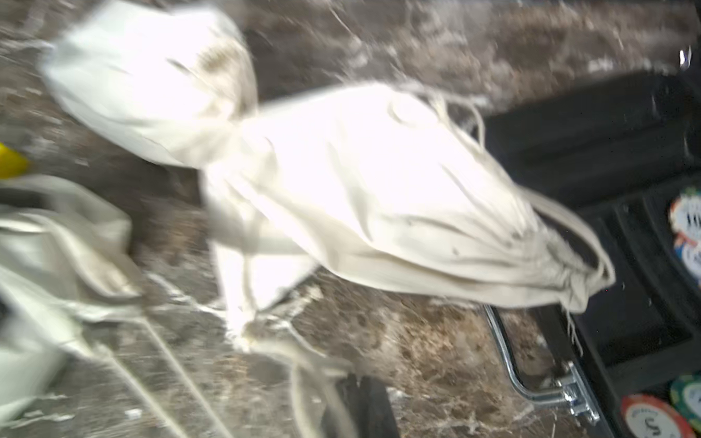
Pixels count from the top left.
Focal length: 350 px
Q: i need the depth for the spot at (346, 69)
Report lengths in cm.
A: 38.3 cm
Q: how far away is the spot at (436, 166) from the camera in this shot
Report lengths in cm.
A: 21.8 cm
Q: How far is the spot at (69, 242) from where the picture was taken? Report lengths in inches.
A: 9.1 in
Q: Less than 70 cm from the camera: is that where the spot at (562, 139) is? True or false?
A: True
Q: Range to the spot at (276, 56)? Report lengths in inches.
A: 15.7 in
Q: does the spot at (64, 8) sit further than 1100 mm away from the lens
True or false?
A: False
